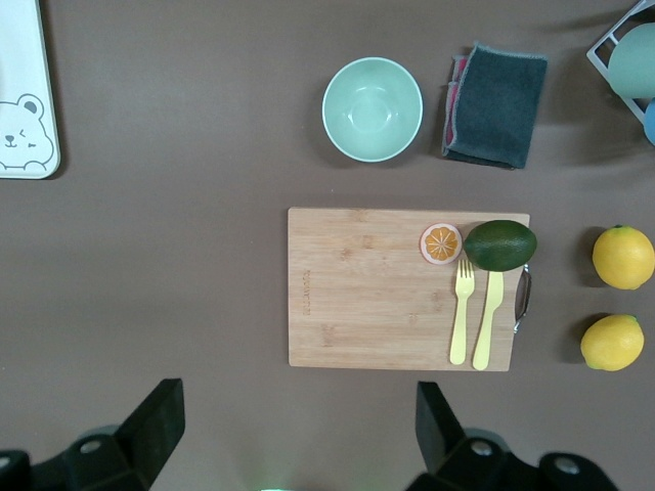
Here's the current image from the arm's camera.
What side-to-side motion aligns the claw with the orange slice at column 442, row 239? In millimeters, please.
168 millimeters to the right
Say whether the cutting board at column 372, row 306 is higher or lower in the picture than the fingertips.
higher
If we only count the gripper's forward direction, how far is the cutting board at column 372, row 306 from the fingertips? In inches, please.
15.7 inches
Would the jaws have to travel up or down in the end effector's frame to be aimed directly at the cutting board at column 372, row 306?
down
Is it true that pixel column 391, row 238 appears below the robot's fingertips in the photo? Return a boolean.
false
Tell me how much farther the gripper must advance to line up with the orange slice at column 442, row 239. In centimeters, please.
38.0 centimeters
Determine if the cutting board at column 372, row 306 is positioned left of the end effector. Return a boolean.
false
